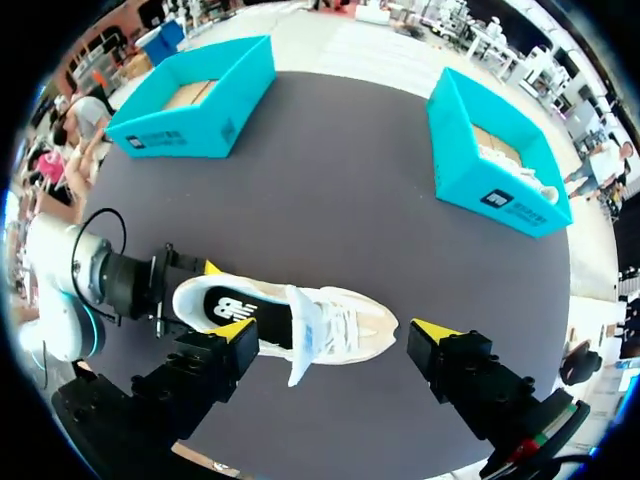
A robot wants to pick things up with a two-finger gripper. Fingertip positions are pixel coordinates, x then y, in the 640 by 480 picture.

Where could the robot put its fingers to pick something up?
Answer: [[284, 355], [320, 364]]

